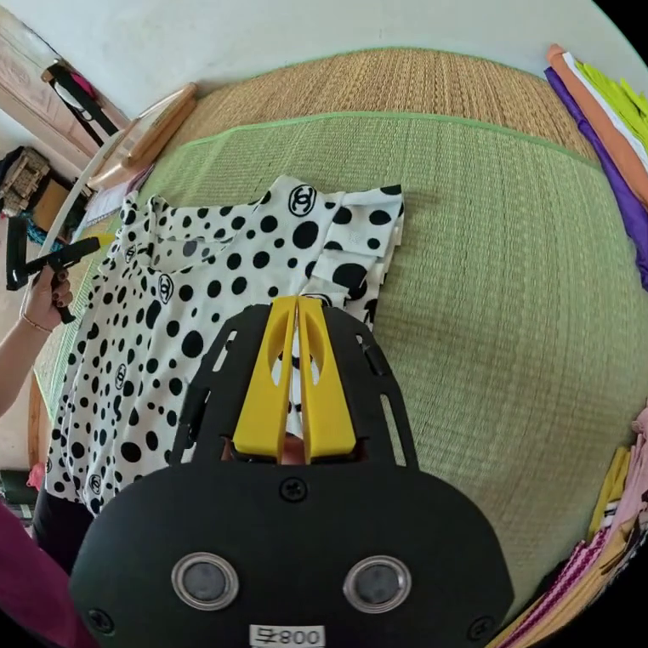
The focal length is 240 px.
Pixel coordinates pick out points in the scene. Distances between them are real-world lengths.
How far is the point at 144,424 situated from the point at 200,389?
0.23 m

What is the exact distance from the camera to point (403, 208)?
0.621 ft

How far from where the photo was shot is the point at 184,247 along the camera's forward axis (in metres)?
0.26

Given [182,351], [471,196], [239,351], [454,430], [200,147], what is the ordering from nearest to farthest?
[239,351]
[454,430]
[471,196]
[182,351]
[200,147]

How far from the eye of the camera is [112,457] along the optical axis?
0.21 m

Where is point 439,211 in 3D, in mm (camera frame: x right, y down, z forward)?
(104, -96, 184)

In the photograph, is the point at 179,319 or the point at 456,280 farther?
the point at 179,319

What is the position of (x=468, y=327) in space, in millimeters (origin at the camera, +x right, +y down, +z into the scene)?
(108, 4, 161)

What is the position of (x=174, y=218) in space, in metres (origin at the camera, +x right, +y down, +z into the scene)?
(-0.209, -0.149, 0.272)

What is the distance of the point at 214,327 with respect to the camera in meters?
0.22

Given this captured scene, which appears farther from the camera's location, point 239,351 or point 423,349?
point 423,349

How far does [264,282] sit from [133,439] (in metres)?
0.24

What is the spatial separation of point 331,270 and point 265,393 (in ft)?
0.44

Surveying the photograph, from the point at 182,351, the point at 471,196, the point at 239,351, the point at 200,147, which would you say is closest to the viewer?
the point at 239,351

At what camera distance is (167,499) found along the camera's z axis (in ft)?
0.12

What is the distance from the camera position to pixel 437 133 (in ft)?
0.65

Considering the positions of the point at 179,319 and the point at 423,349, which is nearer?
the point at 423,349

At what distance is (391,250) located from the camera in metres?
0.18

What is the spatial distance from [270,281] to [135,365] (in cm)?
20.7

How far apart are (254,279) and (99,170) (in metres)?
0.75

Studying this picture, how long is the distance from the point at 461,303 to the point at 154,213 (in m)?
0.42

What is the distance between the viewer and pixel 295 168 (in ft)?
0.77

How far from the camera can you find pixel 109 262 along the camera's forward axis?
0.30 m
